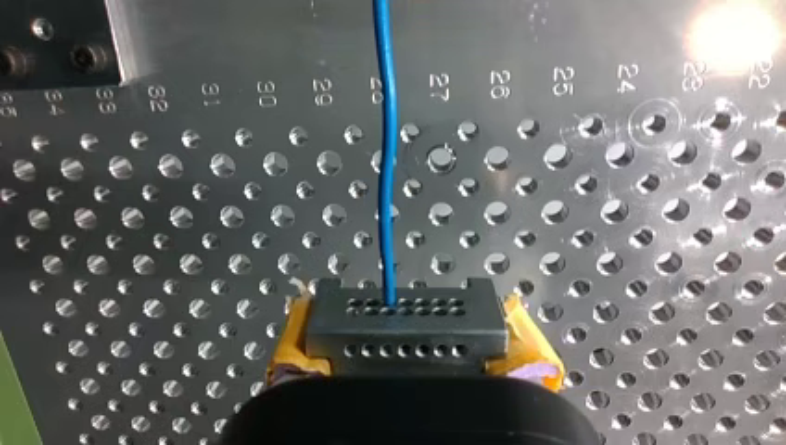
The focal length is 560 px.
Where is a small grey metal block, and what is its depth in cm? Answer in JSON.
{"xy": [432, 336], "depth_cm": 11.1}
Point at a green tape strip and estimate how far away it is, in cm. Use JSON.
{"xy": [17, 423], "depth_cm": 26.7}
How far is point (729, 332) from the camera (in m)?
0.208
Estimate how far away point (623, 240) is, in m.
0.200
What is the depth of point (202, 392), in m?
0.247
